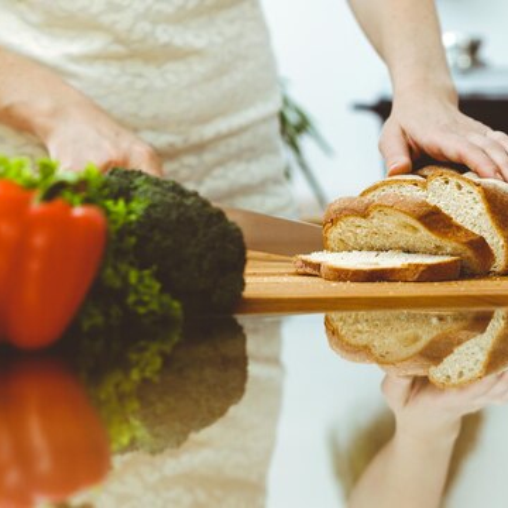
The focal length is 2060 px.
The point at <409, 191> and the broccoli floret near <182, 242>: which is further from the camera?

point at <409, 191>

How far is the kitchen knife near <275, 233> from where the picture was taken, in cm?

184.7

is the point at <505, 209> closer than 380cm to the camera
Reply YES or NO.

YES

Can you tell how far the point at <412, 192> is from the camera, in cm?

180.8

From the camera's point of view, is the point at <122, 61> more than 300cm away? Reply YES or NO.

NO

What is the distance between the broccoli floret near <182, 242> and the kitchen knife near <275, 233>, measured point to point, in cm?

40.4

